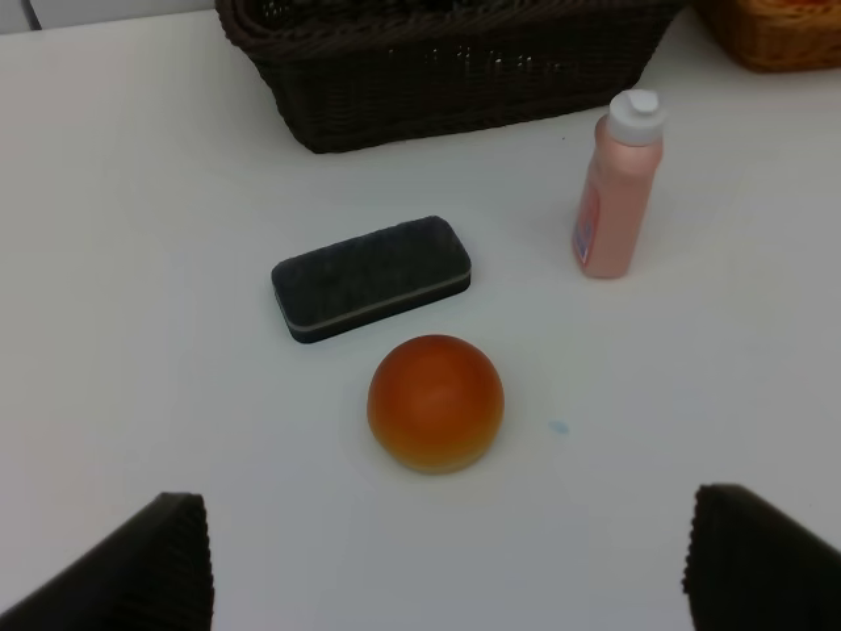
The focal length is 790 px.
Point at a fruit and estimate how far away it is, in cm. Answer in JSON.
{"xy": [435, 400], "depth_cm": 37.7}
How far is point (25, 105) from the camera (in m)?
0.567
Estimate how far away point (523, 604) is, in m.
0.364
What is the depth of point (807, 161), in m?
0.555
